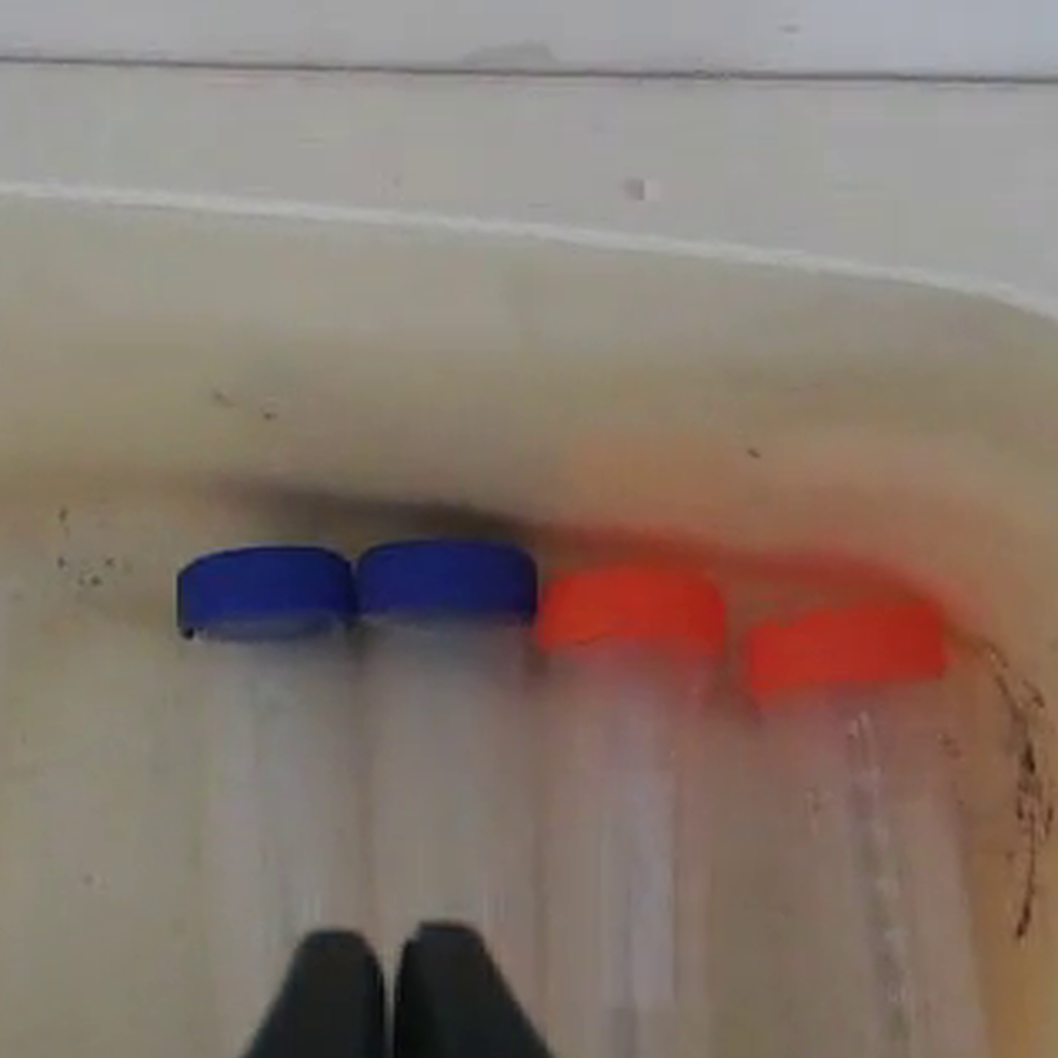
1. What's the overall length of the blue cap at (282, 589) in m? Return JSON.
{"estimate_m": 0.033}
